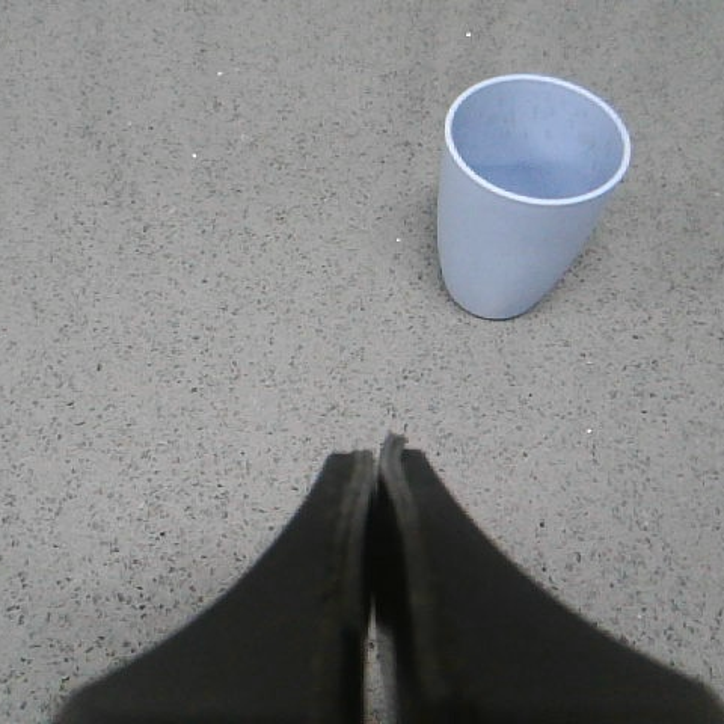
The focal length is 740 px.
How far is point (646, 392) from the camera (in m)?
0.369
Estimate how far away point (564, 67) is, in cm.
50.2
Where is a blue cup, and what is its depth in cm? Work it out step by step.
Pixel: (539, 150)
Endpoints: (520, 313), (543, 78)
Size in the image = sqrt((543 - 520)^2 + (313 - 78)^2) = 236 px
Real size ≈ 11.4 cm
Distance from the camera = focal length * real size / size in the image = 740 * 11.4 / 236 = 35.7 cm
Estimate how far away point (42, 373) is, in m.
0.360
